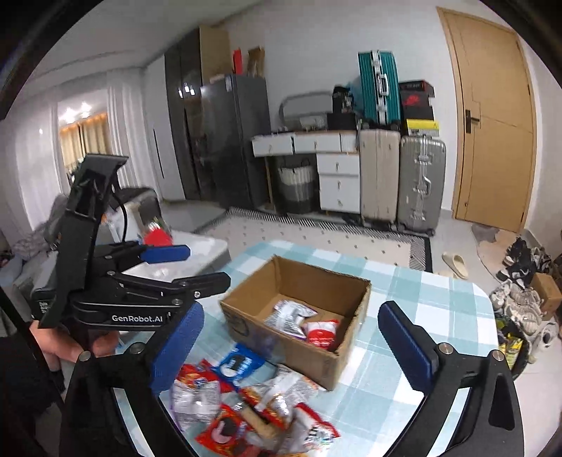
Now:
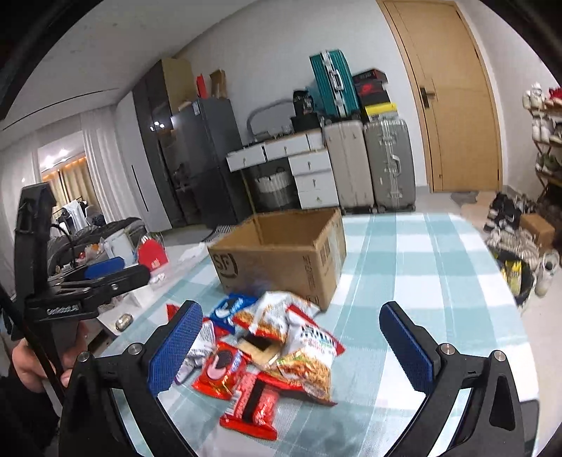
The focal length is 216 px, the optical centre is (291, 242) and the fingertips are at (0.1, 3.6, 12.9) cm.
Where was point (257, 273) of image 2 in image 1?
[270, 344]
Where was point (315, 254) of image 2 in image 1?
[337, 359]
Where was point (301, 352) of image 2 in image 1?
[302, 454]
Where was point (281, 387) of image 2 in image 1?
out of view
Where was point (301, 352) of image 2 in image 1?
[303, 454]
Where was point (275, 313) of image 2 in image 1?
[283, 402]
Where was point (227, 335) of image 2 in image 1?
[231, 391]
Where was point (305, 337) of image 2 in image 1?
[309, 441]
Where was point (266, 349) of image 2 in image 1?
[269, 423]
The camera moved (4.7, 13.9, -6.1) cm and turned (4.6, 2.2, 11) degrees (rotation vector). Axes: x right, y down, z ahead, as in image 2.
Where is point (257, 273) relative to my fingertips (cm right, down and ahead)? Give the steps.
In image 1: (270, 344)
Lens distortion: too large to triangulate
Estimated depth: about 36.0 cm
Right of the camera = (x - centre x) * depth / focal length = (257 - 291) * 36.0 / 216 = -5.7 cm
Down from the camera = (y - centre y) * depth / focal length = (273 - 242) * 36.0 / 216 = 5.2 cm
From the fingertips = (right, down, depth) - fingertips = (-5.7, 5.2, 36.0) - (0.1, 3.6, 12.9) = (-5.8, 1.6, 23.1) cm
Between the fingers? no
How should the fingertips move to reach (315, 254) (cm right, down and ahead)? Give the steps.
In image 1: (337, 359)
Lens distortion: too large to triangulate
Estimated depth: about 29.5 cm
Right of the camera = (x - centre x) * depth / focal length = (315 - 291) * 29.5 / 216 = 3.3 cm
Down from the camera = (y - centre y) * depth / focal length = (254 - 242) * 29.5 / 216 = 1.6 cm
From the fingertips = (right, down, depth) - fingertips = (3.3, 1.6, 29.5) - (0.1, 3.6, 12.9) = (3.2, -2.0, 16.6) cm
Between the fingers? no
